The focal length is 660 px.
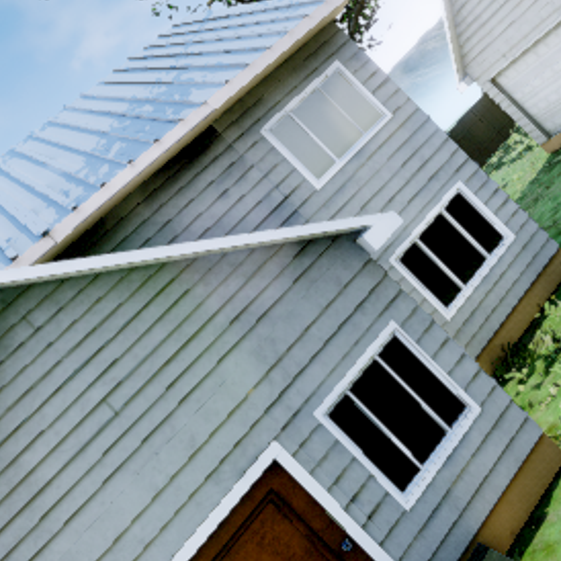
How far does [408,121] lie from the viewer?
36.6ft

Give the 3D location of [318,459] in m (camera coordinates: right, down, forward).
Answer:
(0.41, 1.76, 7.11)

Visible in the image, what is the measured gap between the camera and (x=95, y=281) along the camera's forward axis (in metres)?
6.89

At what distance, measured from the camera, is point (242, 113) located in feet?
34.7

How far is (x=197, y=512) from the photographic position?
6.82 m

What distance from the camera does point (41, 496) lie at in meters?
6.58

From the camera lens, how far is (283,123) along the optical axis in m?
10.7

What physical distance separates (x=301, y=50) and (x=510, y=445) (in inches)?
278

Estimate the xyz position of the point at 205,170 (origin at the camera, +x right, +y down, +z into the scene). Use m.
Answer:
(-1.17, -1.79, 10.32)

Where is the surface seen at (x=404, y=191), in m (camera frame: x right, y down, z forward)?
(2.12, -1.56, 10.97)

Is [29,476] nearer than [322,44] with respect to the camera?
Yes

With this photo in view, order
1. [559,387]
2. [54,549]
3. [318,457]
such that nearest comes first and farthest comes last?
1. [54,549]
2. [318,457]
3. [559,387]

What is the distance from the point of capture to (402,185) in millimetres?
10965

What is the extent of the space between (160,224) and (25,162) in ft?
14.7

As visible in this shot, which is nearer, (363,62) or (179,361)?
(179,361)

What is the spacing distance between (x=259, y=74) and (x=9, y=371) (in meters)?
5.88

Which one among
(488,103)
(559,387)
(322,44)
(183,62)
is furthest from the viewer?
(488,103)

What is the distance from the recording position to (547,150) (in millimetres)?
18873

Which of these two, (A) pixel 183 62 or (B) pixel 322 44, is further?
(A) pixel 183 62

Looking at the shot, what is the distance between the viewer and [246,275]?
284 inches

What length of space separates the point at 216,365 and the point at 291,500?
5.02 feet

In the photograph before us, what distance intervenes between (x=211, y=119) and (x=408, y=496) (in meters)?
6.13

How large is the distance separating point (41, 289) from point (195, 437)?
2114 millimetres
